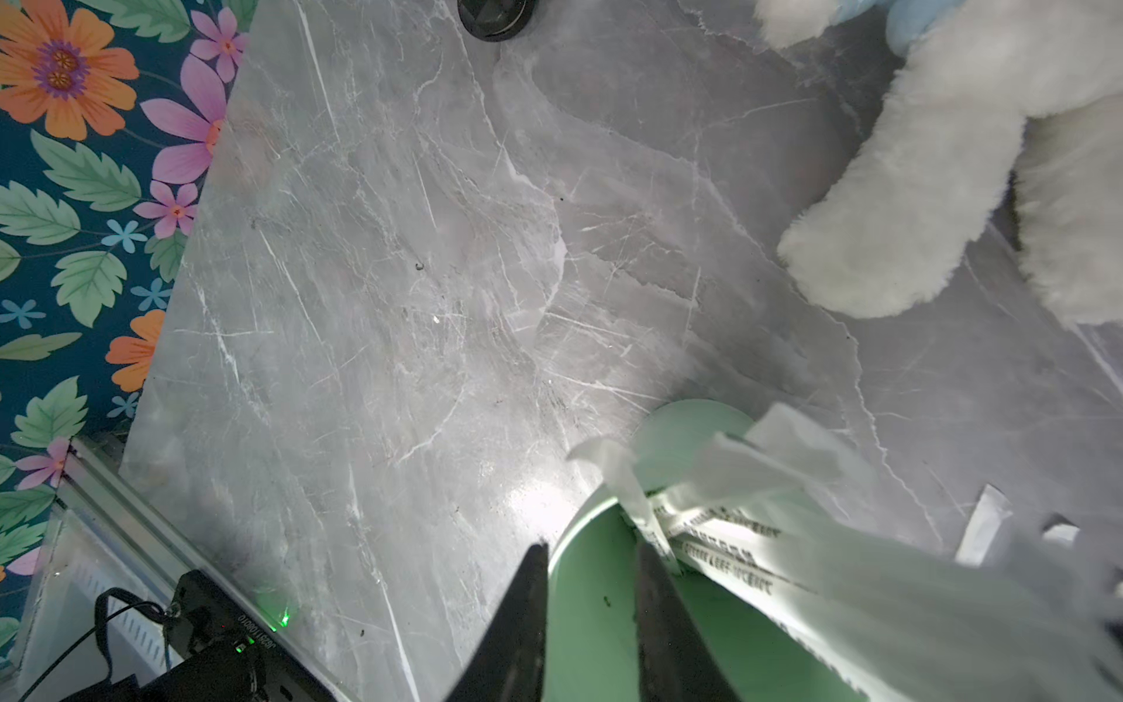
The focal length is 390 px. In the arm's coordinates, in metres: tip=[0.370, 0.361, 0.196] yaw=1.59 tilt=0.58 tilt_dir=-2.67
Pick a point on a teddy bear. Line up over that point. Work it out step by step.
Teddy bear: at (1003, 96)
Going straight down, the gripper lands at: (581, 566)
Offset right in the picture ~ 0.148 m
Offset up in the picture ~ 0.148 m
Picture right, in the arm's axes = (cos(yaw), sin(yaw)) = (cos(1.59), sin(1.59)) = (-0.019, 1.000)
Picture up, in the arm's axes = (-sin(yaw), cos(yaw)) = (-1.000, -0.019)
Move = offset right * picture right + offset up * picture up = 0.148 * (-0.019, 1.000) + 0.148 * (-1.000, -0.019) = (-0.151, 0.145) m
New position = tip + move = (0.370, 0.361) + (-0.151, 0.145) = (0.219, 0.506) m
Distance to move = sqrt((-0.151)**2 + 0.145**2) = 0.209 m
Lined up to begin with (within 0.02 m)? 0.209 >= 0.02, so no
